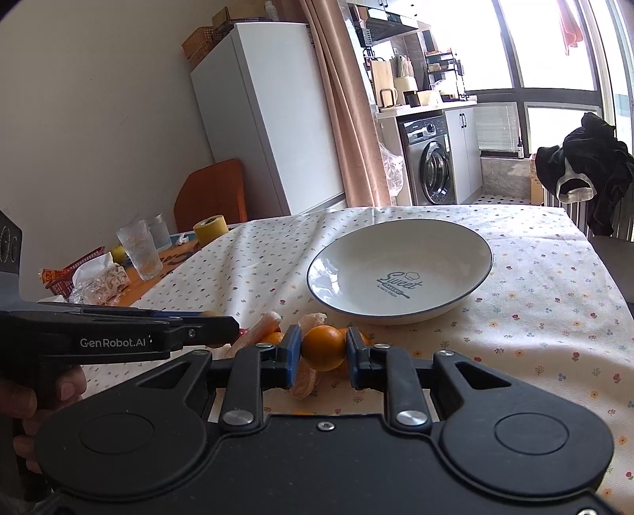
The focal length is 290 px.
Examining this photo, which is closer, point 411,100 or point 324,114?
point 324,114

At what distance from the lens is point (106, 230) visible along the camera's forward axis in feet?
3.643

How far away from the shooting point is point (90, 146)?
0.972m

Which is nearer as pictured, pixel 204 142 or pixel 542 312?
pixel 542 312

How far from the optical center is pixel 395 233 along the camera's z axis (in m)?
0.393

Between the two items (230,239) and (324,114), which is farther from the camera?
(324,114)

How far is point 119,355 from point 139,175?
142.1 centimetres

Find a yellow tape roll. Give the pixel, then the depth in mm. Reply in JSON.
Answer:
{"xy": [209, 229], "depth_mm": 645}

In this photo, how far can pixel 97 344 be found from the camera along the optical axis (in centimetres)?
9.4

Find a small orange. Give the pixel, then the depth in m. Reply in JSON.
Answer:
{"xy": [323, 352], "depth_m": 0.123}

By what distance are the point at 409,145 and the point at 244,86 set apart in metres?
1.031

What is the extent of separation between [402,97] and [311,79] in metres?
1.042

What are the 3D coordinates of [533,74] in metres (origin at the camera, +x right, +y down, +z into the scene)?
(1.759, -1.586, 1.648)

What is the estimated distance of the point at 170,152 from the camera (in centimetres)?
126.0

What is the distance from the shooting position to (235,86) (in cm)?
100.9

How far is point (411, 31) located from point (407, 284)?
2.502 metres

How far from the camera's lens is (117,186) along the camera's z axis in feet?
3.641

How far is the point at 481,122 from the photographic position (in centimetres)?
228.5

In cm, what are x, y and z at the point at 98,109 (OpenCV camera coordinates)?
(-107.7, -72.1, 94.7)
